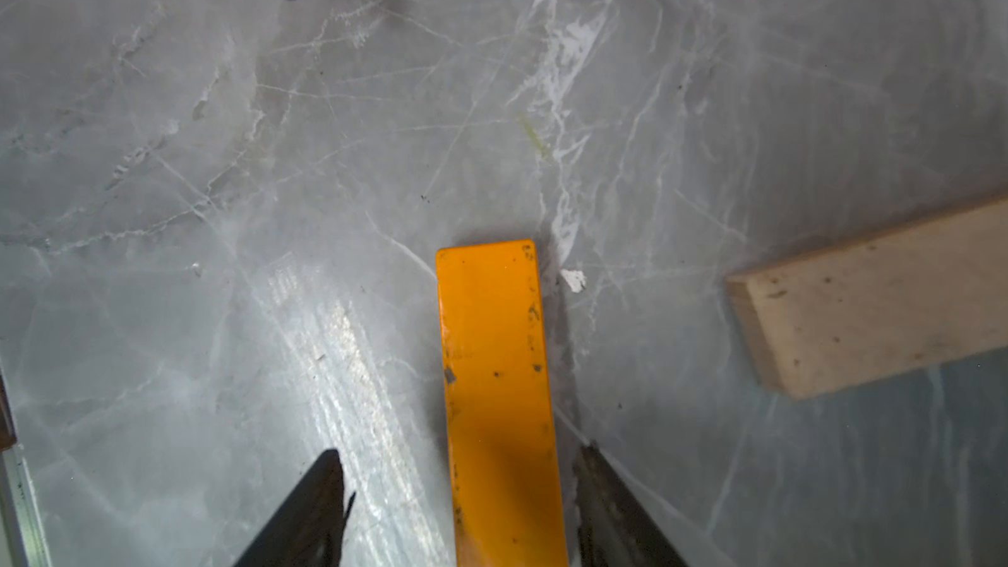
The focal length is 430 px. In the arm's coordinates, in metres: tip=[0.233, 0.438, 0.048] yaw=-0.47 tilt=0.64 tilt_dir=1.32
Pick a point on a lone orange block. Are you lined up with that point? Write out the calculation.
Lone orange block: at (494, 386)
Spot straight below the gripper: (474, 448)
Offset right in the image ≈ 0.005 m
Offset up in the image ≈ 0.015 m
Image right, in the arm's axes = (cos(yaw), sin(yaw)) = (cos(-0.47), sin(-0.47)) = (0.892, -0.453)
Image up, in the arm's axes = (-sin(yaw), cos(yaw)) = (0.453, 0.892)
Move = offset right × image right + offset up × image up = 0.005 × (0.892, -0.453) + 0.015 × (0.453, 0.892) = (0.011, 0.011) m
New position = tip + move = (0.233, 0.438) + (0.011, 0.011) = (0.244, 0.449) m
Distance to move = √(0.011² + 0.011²) = 0.016 m
Lined up (within 0.02 m)? 0.016 < 0.02, so yes
